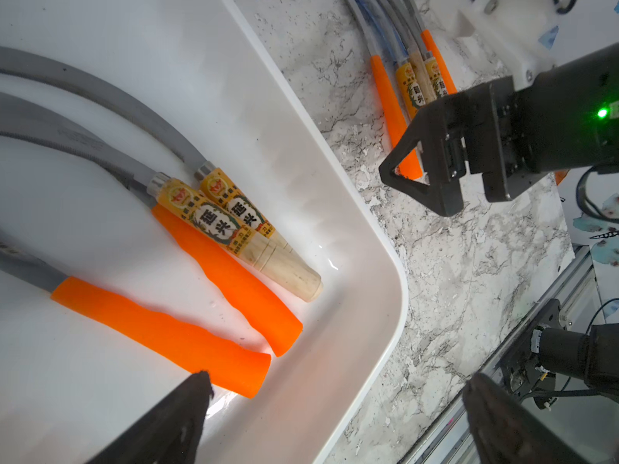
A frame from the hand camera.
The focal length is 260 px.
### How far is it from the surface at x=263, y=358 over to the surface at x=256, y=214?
11.0 centimetres

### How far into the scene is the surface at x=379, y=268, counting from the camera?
22.2 centimetres

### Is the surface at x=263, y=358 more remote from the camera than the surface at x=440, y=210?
yes

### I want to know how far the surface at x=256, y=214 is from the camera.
21.7 centimetres

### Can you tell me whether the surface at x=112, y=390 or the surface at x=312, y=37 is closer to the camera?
the surface at x=112, y=390

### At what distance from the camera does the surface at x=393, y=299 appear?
21.7 centimetres

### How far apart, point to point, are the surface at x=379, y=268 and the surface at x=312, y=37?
23.9 centimetres

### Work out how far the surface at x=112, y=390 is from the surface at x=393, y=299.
21.3 centimetres

